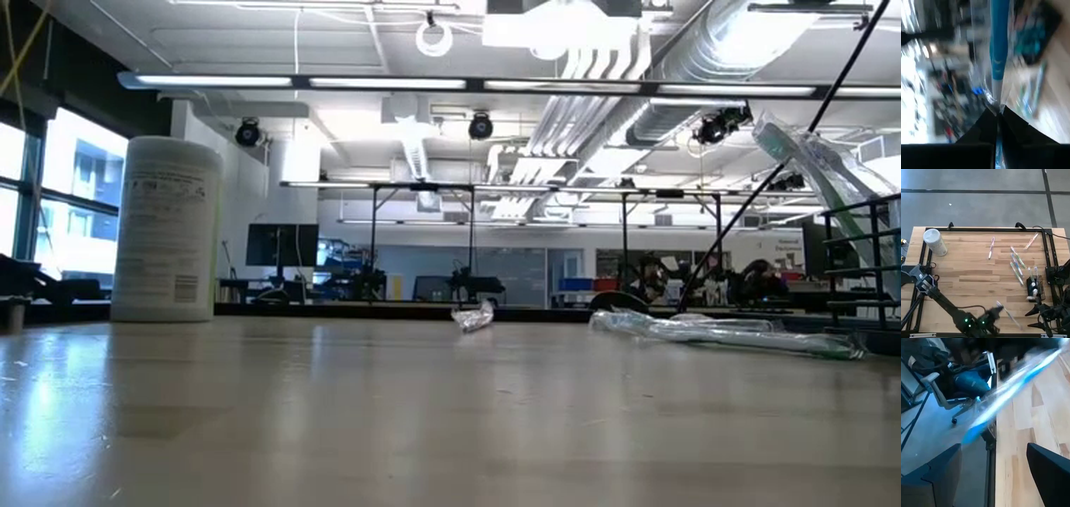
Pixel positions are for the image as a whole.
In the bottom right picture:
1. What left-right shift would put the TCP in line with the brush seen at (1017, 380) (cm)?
right 2.5 centimeters
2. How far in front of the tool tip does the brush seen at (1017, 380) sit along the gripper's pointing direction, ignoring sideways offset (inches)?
~2.5 inches
